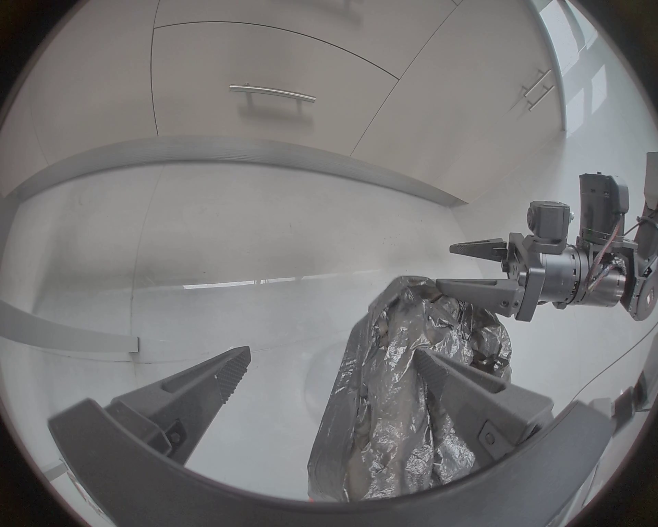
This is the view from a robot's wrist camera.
At what distance from the camera does the spot at (390, 257) appear? Measure in mm.
The spot at (390, 257) lies at roughly 485 mm from the camera.
Along the optical axis, what's the offset from the spot at (397, 314) to the spot at (257, 412)? Measure in mm.
The additional distance from the camera to the spot at (257, 412), beyond the spot at (397, 314), is 92 mm.
The spot at (215, 170) nearer to the lens than the spot at (317, 348)? True or false?
False
Which one's nearer, the spot at (404, 350) or the spot at (294, 239)?
In this photo, of the spot at (404, 350) and the spot at (294, 239), the one closer to the camera is the spot at (404, 350).
Compute the norm of the vector from the spot at (257, 412) to the spot at (390, 257). Measure in mm.
The estimated distance from the spot at (390, 257) to the spot at (257, 412) is 466 mm.
